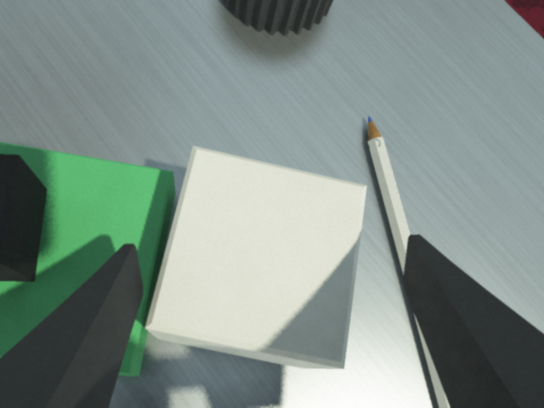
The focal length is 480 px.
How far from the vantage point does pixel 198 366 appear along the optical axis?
16.7 centimetres

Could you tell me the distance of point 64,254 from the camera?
14.8 cm

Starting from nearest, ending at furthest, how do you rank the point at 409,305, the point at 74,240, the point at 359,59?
the point at 74,240, the point at 409,305, the point at 359,59

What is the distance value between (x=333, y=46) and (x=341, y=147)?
0.164ft

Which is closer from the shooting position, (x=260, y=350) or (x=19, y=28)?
(x=260, y=350)

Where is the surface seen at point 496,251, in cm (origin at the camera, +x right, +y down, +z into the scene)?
(9.1, 1.9, 19.9)

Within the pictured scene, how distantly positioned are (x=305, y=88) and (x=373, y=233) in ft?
0.23

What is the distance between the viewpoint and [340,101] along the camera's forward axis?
0.689 ft

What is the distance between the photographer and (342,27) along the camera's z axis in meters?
0.22

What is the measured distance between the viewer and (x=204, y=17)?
0.21 metres

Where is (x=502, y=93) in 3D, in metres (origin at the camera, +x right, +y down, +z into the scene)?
(0.106, -0.051, 0.225)

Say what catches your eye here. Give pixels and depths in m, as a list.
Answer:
- cube [260,262]: 0.129 m
- pencil [398,228]: 0.188 m
- box [67,253]: 0.149 m

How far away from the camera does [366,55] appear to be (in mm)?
220

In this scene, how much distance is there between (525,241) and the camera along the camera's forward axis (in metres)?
0.20

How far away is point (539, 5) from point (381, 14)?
116.7 cm

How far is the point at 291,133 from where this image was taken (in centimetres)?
20.2

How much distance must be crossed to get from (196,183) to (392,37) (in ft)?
0.46

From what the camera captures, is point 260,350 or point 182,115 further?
point 182,115
